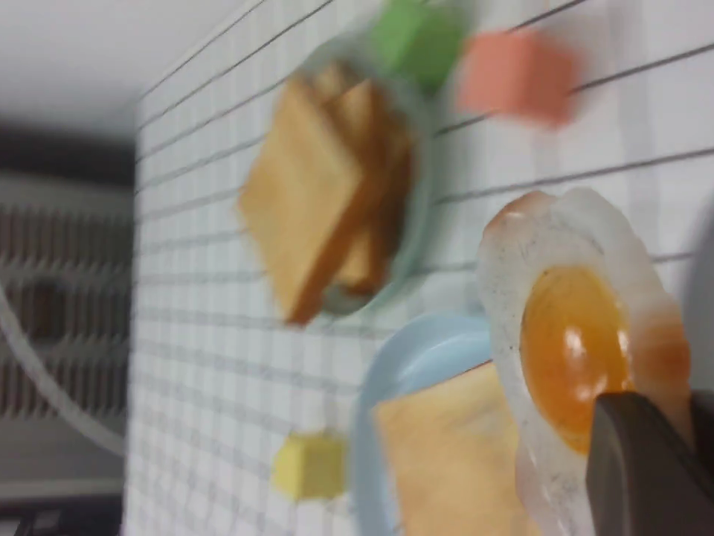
The distance from the camera to point (322, 442) is 43 centimetres.
From where the picture was taken, point (256, 349) is about 55 centimetres away.
Measured point to point, point (322, 442) and point (172, 135) are 45 centimetres apart.
